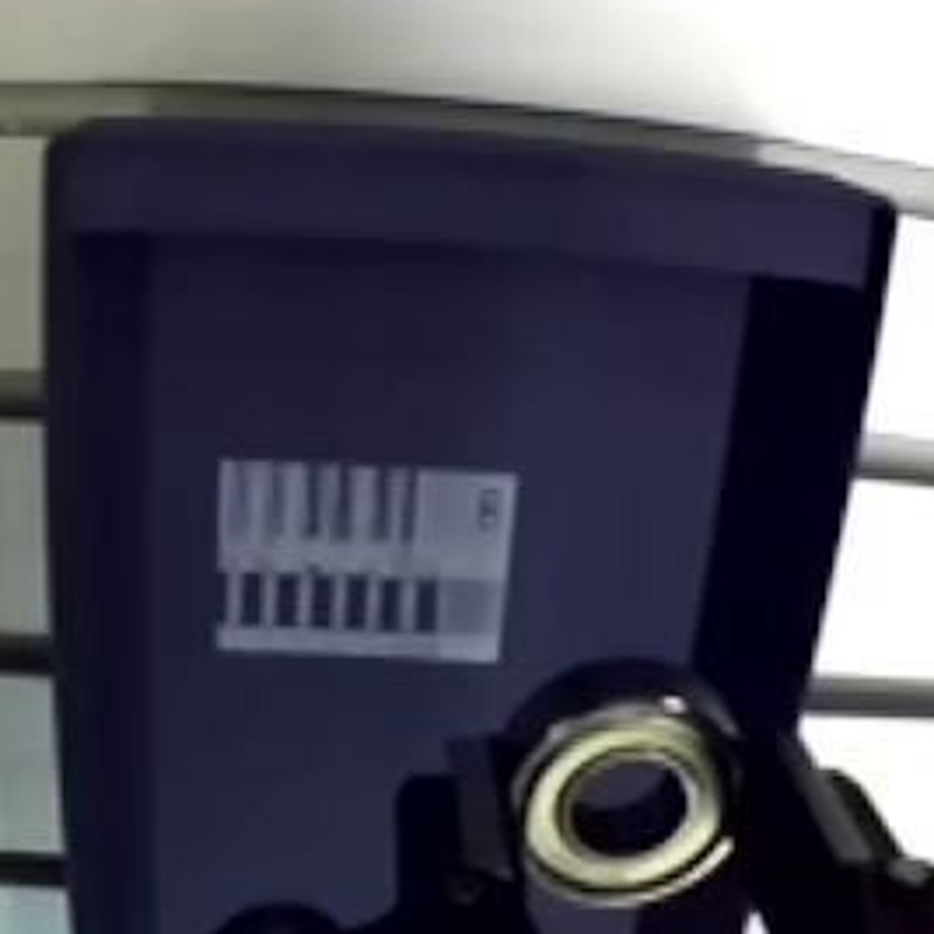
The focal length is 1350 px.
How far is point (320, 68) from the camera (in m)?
0.20
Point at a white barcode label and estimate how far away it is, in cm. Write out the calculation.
Location: (362, 557)
Endpoints: (214, 554), (507, 569)
Apparent size = √((507 - 214)² + (569 - 554)²) = 293 px
Physical size ≈ 5.1 cm
Distance from the camera = focal length · physical size / apparent size = 1350 · 5.1 / 293 = 23.5 cm
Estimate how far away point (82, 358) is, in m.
0.19
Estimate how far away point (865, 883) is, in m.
0.14
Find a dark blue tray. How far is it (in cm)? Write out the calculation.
Location: (313, 369)
Endpoints: (50, 582), (827, 582)
Apparent size = 827 - 50 = 777 px
Physical size ≈ 12.5 cm
Distance from the camera = focal length · physical size / apparent size = 1350 · 12.5 / 777 = 21.7 cm
